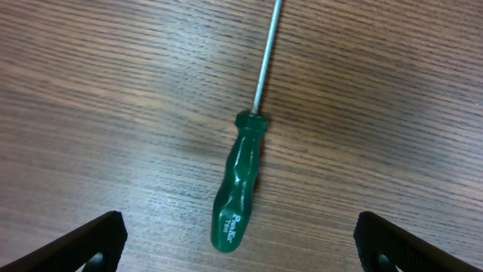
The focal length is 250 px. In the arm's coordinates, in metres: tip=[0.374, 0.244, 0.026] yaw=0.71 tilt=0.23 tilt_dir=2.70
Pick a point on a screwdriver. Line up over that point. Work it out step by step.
Screwdriver: pixel (232, 206)
Where the gripper would land: (244, 197)
Error right in the image ≈ -0.005 m
Error up in the image ≈ -0.005 m
Image right, in the arm's axes = (cos(yaw), sin(yaw)) = (cos(0.71), sin(0.71)) = (0.758, 0.652)
Image up, in the arm's axes = (-sin(yaw), cos(yaw)) = (-0.652, 0.758)
Move = error right × image right + error up × image up = -0.005 × (0.758, 0.652) + (-0.005) × (-0.652, 0.758) = (-0.001, -0.007) m
Goal = tip + move = (0.374, 0.244) + (-0.001, -0.007) = (0.373, 0.237) m
Length of the move = √((-0.001)² + (-0.007)²) = 0.007 m
Already lined up (within 0.02 m)? 0.007 < 0.02, so yes
